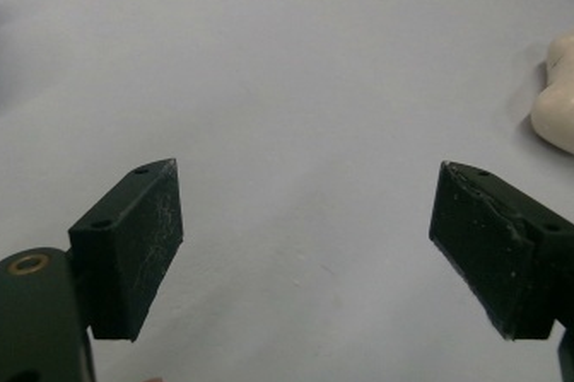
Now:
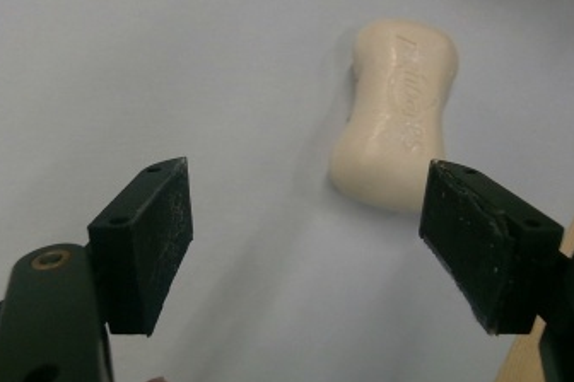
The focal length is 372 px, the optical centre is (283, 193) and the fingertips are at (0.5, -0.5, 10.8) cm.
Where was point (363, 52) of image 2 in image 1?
[565, 45]
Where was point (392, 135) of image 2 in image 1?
out of view
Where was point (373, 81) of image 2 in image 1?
out of view
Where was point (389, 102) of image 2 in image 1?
out of view
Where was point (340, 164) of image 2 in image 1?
[544, 108]
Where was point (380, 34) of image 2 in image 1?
out of view
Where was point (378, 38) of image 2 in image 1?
out of view
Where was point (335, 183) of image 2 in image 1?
[535, 123]
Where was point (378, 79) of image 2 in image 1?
out of view
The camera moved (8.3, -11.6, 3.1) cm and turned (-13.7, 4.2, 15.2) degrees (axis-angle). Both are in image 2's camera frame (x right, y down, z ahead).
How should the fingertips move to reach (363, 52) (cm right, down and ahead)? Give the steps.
In image 1: (565, 45)
Lens distortion: small
Corrected for the turn = (565, 45) rotated by (13.7, -4.2, -15.2) degrees = (500, -137)
Disparity in y = -137 − 52 = -189 px
Pixels from centre = -137 − 193 = -330 px
Depth = (focal length × move down − pixels from centre × move ahead) ÷ disparity = (372 × (-11.6) − (-330) × 3.1) ÷ (-189) = (-4315.2 − (-1023)) ÷ (-189) = -3292.2 ÷ (-189) = 17.4 cm
Right of the camera = (x − centre x) × depth ÷ focal length = (363 − 283) × 17.4 ÷ 372 = 3.7 cm
Down from the camera = (y − centre y) × depth ÷ focal length = (52 − 193) × 17.4 ÷ 372 = -6.6 cm
From the fingertips = (right, down, depth) − fingertips = (3.7, -6.6, 17.4) − (0.5, -0.5, 10.8) = (3.2, -6.1, 6.6) cm
Between the fingers? no
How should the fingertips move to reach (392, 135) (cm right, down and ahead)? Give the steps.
In image 1: out of view, so can't triangulate
Depth by eye ≈ 15.3 cm
Right of the camera = (x − centre x) × depth ÷ focal length = (392 − 283) × 15.3 ÷ 372 = 4.5 cm
Down from the camera = (y − centre y) × depth ÷ focal length = (135 − 193) × 15.3 ÷ 372 = -2.4 cm
From the fingertips = (right, down, depth) − fingertips = (4.5, -2.4, 15.3) − (0.5, -0.5, 10.8) = (4.0, -1.9, 4.5) cm
Between the fingers? no
